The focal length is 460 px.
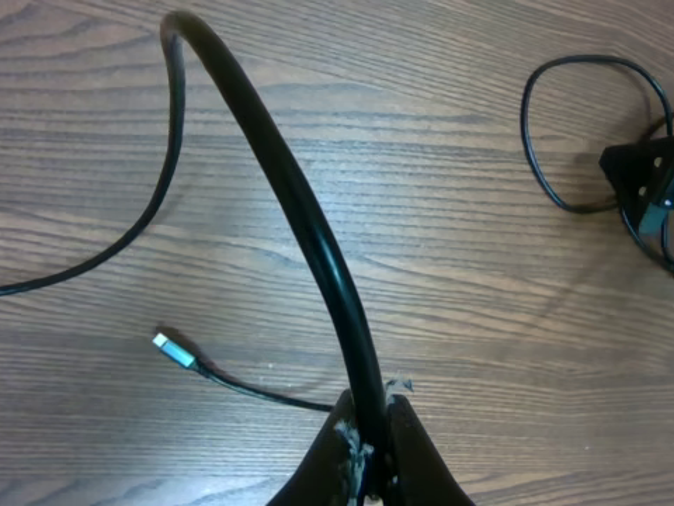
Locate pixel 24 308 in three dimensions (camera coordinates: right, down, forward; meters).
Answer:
(-0.187, 0.033, 0.291)

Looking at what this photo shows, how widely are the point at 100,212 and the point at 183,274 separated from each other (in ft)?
0.202

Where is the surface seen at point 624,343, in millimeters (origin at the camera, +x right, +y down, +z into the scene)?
(256, 81, 382)

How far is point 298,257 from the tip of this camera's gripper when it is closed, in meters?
0.232

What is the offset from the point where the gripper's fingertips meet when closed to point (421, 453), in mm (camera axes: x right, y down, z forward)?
(4, -4, -29)

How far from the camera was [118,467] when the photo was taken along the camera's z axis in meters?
0.305

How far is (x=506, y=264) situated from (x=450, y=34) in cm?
18.3

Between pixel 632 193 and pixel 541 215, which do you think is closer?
pixel 632 193

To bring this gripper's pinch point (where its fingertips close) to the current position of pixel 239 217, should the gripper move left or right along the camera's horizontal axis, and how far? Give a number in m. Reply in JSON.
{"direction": "left", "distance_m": 0.073}

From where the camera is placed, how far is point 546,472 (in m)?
0.371

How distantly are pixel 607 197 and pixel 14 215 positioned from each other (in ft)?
1.421

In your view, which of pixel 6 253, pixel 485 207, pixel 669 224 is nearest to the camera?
pixel 6 253

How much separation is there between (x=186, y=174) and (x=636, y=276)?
379 millimetres

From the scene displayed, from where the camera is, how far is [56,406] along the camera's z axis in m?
0.297

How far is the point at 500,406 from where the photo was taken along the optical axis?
0.359m

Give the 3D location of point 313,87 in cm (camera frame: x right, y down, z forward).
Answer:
(-1.5, -11.5, 32.0)

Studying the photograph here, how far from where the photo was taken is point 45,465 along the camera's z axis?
11.69 inches

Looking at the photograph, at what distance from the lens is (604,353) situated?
14.88 inches

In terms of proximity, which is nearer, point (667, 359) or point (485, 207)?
point (485, 207)

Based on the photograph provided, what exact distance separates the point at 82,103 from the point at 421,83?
22.5 cm

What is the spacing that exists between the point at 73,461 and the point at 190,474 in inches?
2.75

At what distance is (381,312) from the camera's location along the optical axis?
0.336 metres

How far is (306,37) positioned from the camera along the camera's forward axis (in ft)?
1.042

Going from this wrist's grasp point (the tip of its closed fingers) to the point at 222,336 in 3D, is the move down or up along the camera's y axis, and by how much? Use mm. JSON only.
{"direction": "down", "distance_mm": 22}

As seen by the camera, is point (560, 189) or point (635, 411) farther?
point (635, 411)

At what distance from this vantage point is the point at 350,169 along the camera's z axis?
0.327 meters

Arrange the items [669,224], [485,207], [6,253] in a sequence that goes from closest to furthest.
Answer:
[6,253]
[485,207]
[669,224]
